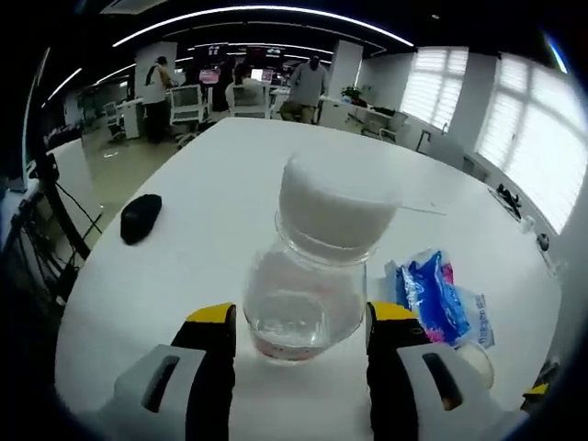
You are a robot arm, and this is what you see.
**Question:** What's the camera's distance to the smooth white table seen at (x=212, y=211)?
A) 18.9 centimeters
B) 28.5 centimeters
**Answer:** B

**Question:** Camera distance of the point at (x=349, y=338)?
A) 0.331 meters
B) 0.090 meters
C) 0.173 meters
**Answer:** C

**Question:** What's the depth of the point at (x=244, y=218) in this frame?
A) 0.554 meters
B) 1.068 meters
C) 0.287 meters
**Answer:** C

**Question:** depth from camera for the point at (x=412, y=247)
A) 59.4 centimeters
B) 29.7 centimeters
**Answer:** B

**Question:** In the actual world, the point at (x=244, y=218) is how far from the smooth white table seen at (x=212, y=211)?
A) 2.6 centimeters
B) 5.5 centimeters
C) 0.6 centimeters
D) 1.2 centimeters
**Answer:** B

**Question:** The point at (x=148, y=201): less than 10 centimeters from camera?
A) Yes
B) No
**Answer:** B

